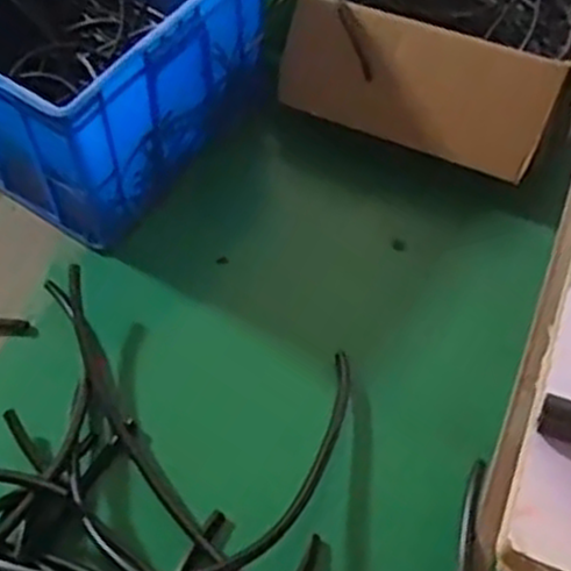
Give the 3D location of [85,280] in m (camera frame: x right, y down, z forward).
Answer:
(-0.255, -0.006, 1.104)

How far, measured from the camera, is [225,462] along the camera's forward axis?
3.504 feet

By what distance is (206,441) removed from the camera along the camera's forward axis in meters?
1.077

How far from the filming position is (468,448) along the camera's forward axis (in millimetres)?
1003

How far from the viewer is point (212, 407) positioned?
1.110 m

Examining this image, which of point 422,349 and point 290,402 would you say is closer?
point 422,349

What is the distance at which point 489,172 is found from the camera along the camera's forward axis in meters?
1.165

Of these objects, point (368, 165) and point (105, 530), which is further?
point (368, 165)

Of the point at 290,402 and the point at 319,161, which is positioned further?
the point at 319,161

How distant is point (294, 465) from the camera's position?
110.4 centimetres

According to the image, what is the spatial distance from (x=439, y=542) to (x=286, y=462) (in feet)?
0.733

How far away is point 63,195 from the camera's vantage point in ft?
3.758

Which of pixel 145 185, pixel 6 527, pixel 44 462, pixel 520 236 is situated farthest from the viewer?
pixel 145 185

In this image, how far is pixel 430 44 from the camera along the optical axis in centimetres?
113.6

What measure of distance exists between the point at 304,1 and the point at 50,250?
1.586 ft

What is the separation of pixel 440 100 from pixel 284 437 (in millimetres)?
482

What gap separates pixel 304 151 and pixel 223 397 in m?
0.414

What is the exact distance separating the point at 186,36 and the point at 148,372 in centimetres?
42.4

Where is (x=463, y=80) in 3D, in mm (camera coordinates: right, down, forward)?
(227, -262, 1140)

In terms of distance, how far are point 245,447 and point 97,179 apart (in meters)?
0.383

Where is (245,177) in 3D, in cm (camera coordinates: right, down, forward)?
(-6.0, -16.2, 130.9)

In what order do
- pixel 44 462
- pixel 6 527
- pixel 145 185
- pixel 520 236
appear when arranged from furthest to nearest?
1. pixel 145 185
2. pixel 520 236
3. pixel 44 462
4. pixel 6 527

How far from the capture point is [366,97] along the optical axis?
1.189 meters
